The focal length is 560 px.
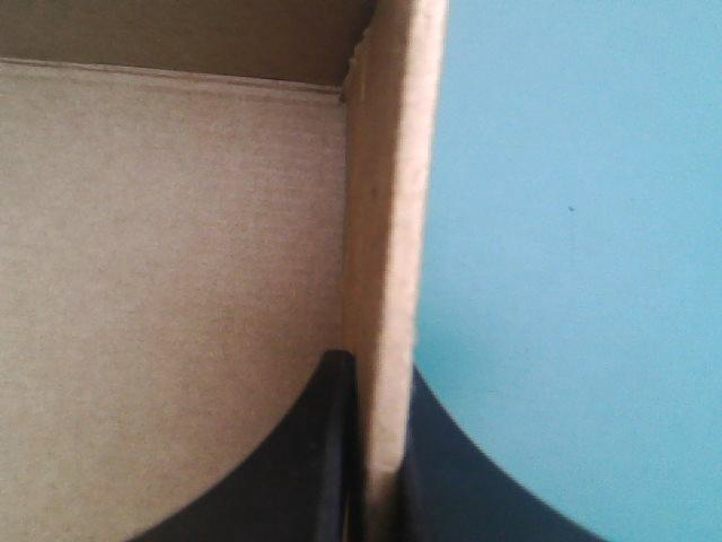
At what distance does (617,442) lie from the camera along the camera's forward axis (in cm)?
18.7

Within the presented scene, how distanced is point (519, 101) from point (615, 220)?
5.2cm

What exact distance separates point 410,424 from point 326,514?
27 mm

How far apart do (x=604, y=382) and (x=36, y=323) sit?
0.183 m

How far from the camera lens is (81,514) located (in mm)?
175

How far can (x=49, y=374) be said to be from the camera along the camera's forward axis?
17.4 centimetres

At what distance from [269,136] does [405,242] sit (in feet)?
0.335

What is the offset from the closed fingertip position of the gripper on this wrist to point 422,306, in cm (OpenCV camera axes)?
(2.0, -1.2, 6.3)

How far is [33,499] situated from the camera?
17.5cm

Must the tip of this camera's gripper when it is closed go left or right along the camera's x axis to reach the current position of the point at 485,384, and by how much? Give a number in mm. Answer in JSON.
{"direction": "right", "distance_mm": 40}

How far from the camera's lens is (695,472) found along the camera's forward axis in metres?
0.187

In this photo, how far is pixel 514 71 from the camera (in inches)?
7.47

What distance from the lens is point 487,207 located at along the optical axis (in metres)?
0.188

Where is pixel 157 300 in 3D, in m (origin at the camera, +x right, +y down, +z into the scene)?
(-0.063, 0.017, 0.173)

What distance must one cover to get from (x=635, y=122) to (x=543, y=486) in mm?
125

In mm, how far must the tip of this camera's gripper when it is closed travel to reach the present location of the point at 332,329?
53

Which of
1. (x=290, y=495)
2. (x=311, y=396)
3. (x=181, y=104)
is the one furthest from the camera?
(x=181, y=104)

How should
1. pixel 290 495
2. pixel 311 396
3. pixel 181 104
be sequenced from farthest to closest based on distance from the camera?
pixel 181 104
pixel 311 396
pixel 290 495

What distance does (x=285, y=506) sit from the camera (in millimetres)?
65

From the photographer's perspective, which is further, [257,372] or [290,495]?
[257,372]

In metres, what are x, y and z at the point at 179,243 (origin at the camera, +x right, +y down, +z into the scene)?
(-0.055, 0.000, 0.172)

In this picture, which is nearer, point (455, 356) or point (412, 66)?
point (412, 66)

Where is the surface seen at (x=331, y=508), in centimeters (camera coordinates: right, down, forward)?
(-0.3, 3.1, 6.6)

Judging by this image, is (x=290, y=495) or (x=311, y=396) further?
(x=311, y=396)

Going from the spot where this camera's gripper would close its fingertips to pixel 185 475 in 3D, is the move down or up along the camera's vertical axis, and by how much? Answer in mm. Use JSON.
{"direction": "down", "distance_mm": 40}

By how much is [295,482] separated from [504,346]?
0.128m

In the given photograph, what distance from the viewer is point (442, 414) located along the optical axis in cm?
9.2
